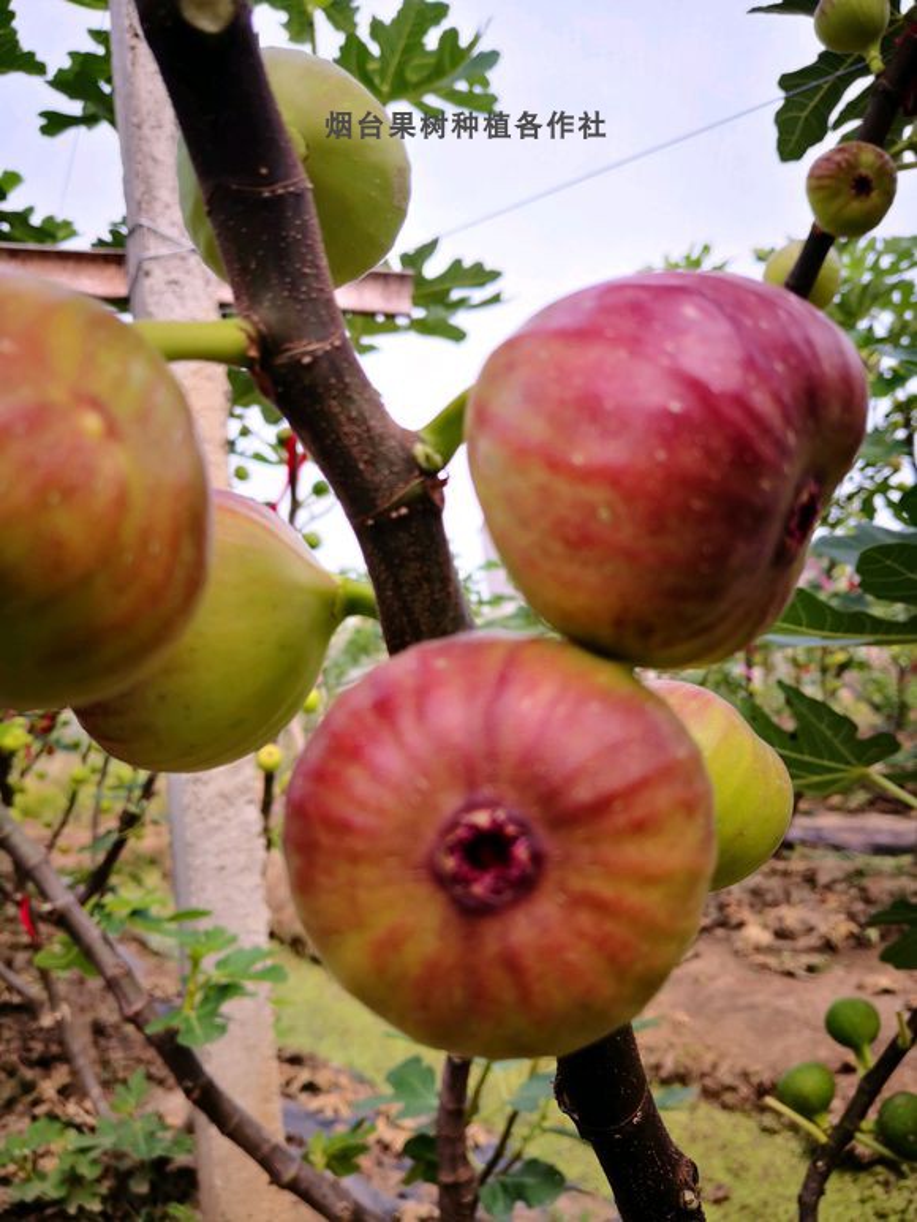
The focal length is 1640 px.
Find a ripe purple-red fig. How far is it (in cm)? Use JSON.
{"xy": [500, 844], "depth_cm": 20.6}
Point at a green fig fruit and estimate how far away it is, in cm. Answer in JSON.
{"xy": [230, 652], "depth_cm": 25.5}
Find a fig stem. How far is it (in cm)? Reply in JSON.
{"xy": [201, 340], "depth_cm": 22.3}
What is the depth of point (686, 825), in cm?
21.0
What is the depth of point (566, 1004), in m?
0.20
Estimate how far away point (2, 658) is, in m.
0.21
